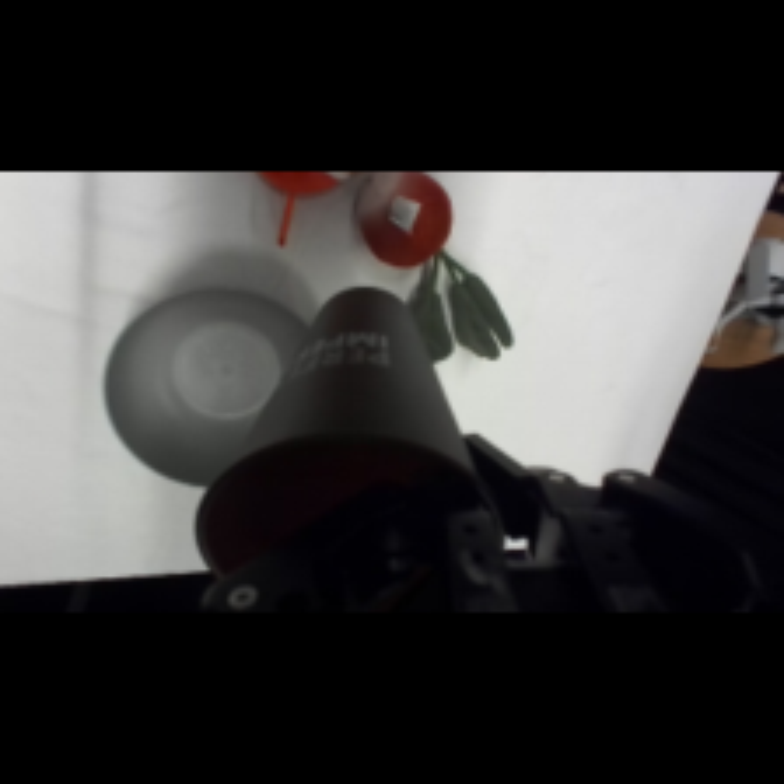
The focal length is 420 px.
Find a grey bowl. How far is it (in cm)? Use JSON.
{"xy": [190, 383], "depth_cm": 38.8}
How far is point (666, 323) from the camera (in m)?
0.553
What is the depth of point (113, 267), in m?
0.344
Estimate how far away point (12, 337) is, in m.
0.339
